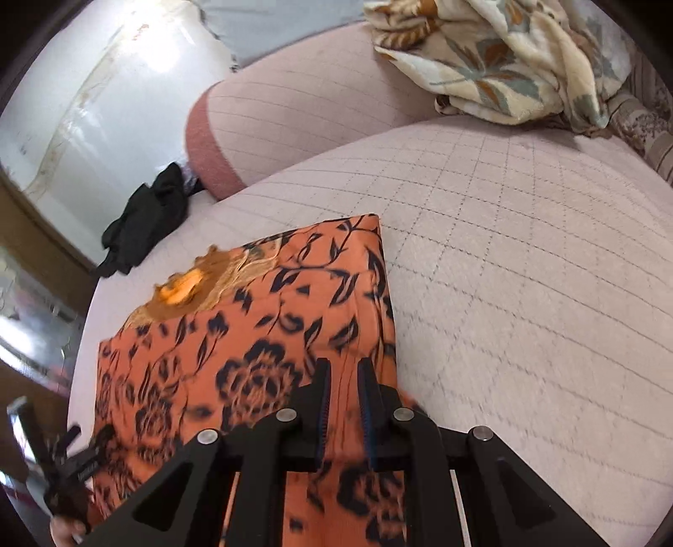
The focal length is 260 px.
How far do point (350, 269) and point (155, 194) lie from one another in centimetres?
44.9

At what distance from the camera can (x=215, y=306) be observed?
0.221m

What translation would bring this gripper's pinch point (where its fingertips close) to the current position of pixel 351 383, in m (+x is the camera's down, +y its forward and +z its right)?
(0.011, 0.009, 0.005)

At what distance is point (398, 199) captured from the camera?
211mm

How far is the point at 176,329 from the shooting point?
229 millimetres

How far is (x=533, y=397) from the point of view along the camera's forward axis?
0.351 ft

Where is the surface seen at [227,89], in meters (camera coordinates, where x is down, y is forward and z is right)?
(-0.360, 0.309, -0.196)

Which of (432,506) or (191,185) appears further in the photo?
(191,185)

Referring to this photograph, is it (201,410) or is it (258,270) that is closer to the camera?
(201,410)

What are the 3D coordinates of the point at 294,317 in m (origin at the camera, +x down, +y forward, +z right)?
(0.014, 0.179, -0.032)

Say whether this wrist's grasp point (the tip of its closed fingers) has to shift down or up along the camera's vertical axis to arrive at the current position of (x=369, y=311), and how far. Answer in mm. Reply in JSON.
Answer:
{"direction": "up", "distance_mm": 28}

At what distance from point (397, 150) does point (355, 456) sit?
0.295 meters

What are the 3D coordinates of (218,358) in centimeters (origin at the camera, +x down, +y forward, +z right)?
(4.9, 18.8, -9.8)

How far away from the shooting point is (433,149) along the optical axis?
0.776 feet

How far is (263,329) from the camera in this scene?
0.185 m

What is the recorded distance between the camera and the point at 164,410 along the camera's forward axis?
180mm

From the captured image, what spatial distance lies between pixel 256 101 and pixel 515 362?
0.462m

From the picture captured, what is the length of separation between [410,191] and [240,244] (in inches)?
7.45

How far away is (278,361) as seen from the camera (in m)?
0.166

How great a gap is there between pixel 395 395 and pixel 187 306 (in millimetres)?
242

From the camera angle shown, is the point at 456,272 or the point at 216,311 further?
the point at 216,311

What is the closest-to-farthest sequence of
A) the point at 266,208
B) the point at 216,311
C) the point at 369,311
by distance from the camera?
the point at 369,311 < the point at 216,311 < the point at 266,208

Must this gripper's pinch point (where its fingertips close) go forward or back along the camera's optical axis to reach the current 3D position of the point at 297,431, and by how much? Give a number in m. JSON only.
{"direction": "back", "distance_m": 0.055}

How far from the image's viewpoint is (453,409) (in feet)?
0.403

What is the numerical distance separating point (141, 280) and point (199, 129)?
28.7 centimetres

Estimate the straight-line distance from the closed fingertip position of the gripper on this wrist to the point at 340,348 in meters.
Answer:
0.024

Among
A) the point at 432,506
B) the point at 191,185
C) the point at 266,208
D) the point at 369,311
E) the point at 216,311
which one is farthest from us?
the point at 191,185
